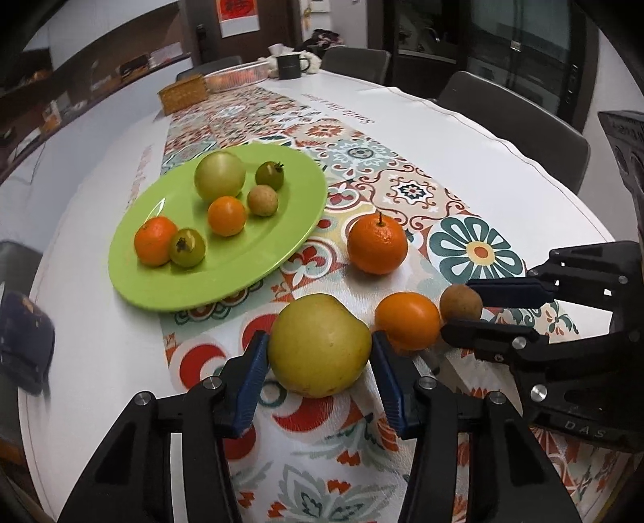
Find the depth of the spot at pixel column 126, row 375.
about 12.9cm
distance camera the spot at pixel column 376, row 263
about 15.1cm
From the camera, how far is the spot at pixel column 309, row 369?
about 9.8cm
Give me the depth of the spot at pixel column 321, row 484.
about 9.4cm
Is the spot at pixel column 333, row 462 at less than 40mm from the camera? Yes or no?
no
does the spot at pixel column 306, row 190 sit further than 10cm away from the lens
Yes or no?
yes
